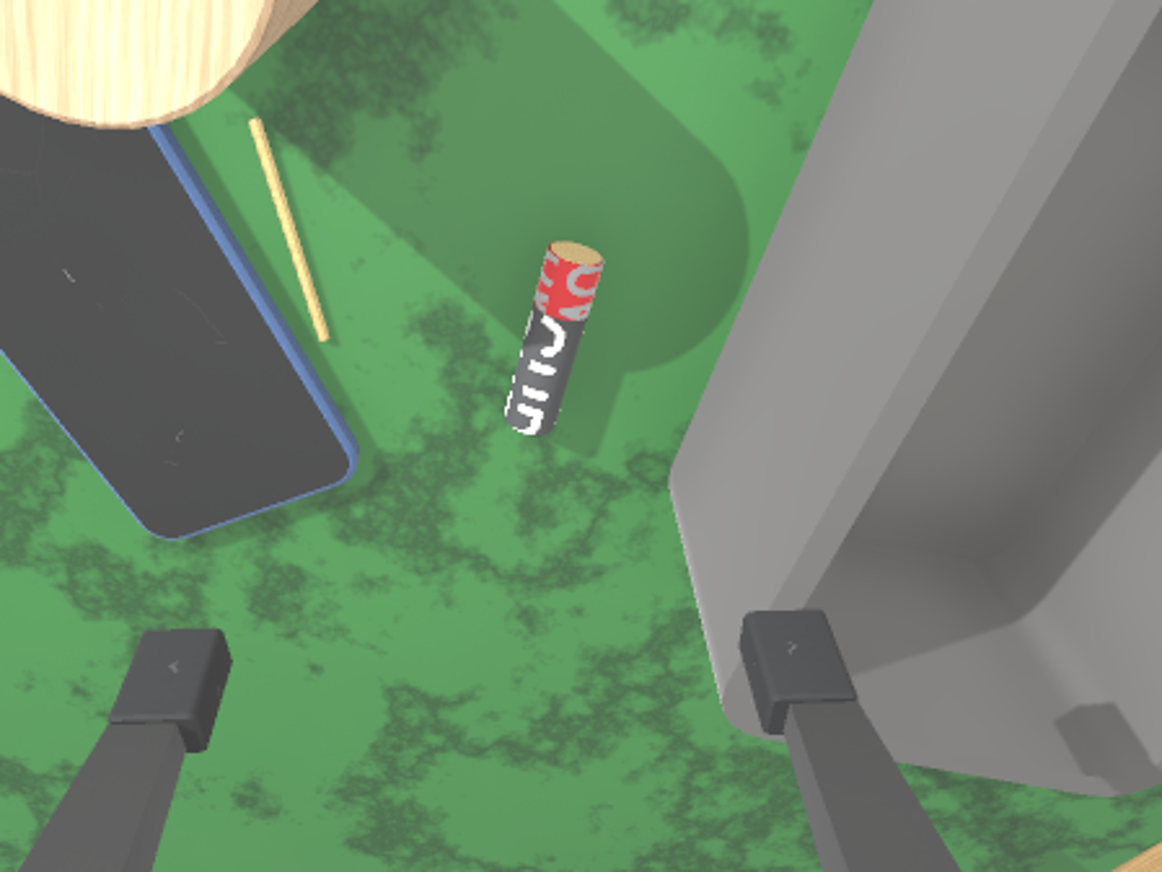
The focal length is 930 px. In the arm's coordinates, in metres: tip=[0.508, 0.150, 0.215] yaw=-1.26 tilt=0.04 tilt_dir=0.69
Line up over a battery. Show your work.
Battery: at (552, 337)
Where the gripper would land: (496, 253)
Gap right in the picture ≈ 0.013 m
Gap up in the picture ≈ -0.017 m
Picture right, in the arm's axes = (cos(yaw), sin(yaw)) = (cos(-1.26), sin(-1.26)) = (0.306, -0.952)
Picture up, in the arm's axes = (-sin(yaw), cos(yaw)) = (0.952, 0.306)
Move = gap right × picture right + gap up × picture up = 0.013 × (0.306, -0.952) + (-0.017) × (0.952, 0.306) = (-0.012, -0.018) m
New position = tip + move = (0.508, 0.150) + (-0.012, -0.018) = (0.496, 0.132) m
Distance to move = √((-0.012)² + (-0.018)²) = 0.022 m
Lined up before the move (within 0.02 m)? 0.022 ≥ 0.02, so no
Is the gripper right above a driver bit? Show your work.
Driver bit: at (288, 226)
Where the gripper would land: (496, 253)
Gap right in the picture ≈ -0.050 m
Gap up in the picture ≈ 0.010 m
Picture right, in the arm's axes = (cos(yaw), sin(yaw)) = (cos(-1.26), sin(-1.26)) = (0.306, -0.952)
Picture up, in the arm's axes = (-sin(yaw), cos(yaw)) = (0.952, 0.306)
Move = gap right × picture right + gap up × picture up = -0.050 × (0.306, -0.952) + 0.010 × (0.952, 0.306) = (-0.006, 0.051) m
New position = tip + move = (0.508, 0.150) + (-0.006, 0.051) = (0.502, 0.201) m
Distance to move = √((-0.006)² + 0.051²) = 0.051 m
Lined up (within 0.02 m)? 0.051 ≥ 0.02, so no
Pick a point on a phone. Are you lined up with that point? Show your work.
Phone: at (86, 275)
Where the gripper would land: (496, 253)
Gap right in the picture ≈ -0.101 m
Gap up in the picture ≈ 0.001 m
Picture right, in the arm's axes = (cos(yaw), sin(yaw)) = (cos(-1.26), sin(-1.26)) = (0.306, -0.952)
Picture up, in the arm's axes = (-sin(yaw), cos(yaw)) = (0.952, 0.306)
Move = gap right × picture right + gap up × picture up = -0.101 × (0.306, -0.952) + 0.001 × (0.952, 0.306) = (-0.030, 0.096) m
New position = tip + move = (0.508, 0.150) + (-0.030, 0.096) = (0.478, 0.246) m
Distance to move = √((-0.030)² + 0.096²) = 0.101 m
Lined up (within 0.02 m)? 0.101 ≥ 0.02, so no
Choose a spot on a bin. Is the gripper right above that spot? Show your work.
Bin: at (1140, 327)
Where the gripper would land: (496, 253)
Gap right in the picture ≈ 0.170 m
Gap up in the picture ≈ -0.024 m
Picture right, in the arm's axes = (cos(yaw), sin(yaw)) = (cos(-1.26), sin(-1.26)) = (0.306, -0.952)
Picture up, in the arm's axes = (-sin(yaw), cos(yaw)) = (0.952, 0.306)
Move = gap right × picture right + gap up × picture up = 0.170 × (0.306, -0.952) + (-0.024) × (0.952, 0.306) = (0.029, -0.169) m
New position = tip + move = (0.508, 0.150) + (0.029, -0.169) = (0.537, -0.019) m
Distance to move = √(0.029² + (-0.169)²) = 0.171 m
Lined up (within 0.02 m)? 0.171 ≥ 0.02, so no
